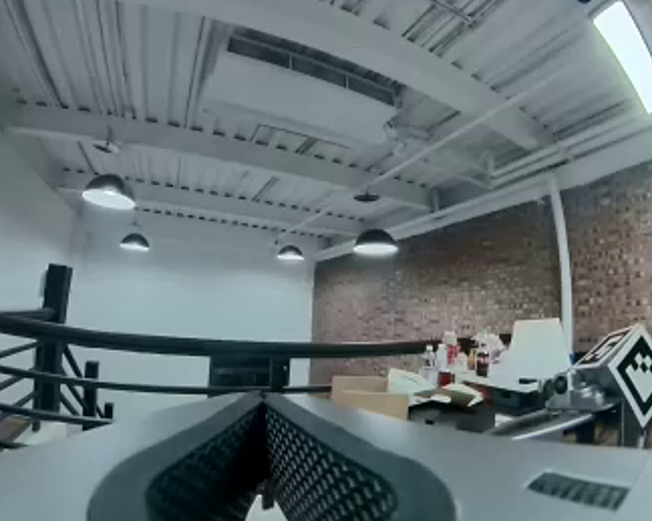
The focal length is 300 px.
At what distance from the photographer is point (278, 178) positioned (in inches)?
166.57

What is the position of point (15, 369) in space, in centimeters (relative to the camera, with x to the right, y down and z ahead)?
(-126.9, 50.3, 85.1)

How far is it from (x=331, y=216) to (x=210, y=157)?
10.702 ft

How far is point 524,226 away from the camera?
133.10 inches

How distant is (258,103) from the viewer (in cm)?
211.3

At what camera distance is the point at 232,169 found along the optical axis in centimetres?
391.4

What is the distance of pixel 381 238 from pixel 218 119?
2249mm

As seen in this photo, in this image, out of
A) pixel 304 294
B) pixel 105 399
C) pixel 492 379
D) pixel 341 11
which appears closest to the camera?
pixel 492 379

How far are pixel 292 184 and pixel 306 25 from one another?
9.937 ft

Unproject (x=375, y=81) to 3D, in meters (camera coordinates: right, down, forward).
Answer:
(0.451, -1.466, 2.298)

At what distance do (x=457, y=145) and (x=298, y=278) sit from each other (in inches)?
177.68

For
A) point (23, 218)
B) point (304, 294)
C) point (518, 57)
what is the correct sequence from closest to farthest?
point (518, 57) < point (23, 218) < point (304, 294)

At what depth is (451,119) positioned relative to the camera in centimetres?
282.0

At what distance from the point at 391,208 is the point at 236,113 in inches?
146.49

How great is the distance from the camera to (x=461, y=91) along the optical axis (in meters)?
2.09

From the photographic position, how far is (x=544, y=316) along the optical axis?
306.4cm

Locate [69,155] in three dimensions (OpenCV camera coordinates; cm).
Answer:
(-352.5, -143.1, 315.0)

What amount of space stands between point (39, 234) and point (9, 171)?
1308 millimetres

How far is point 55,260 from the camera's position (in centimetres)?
380.8

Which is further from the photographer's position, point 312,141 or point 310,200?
point 310,200

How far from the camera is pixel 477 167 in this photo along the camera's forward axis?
323.6 cm

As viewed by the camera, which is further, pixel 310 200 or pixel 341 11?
pixel 310 200

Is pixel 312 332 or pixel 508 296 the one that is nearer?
pixel 508 296
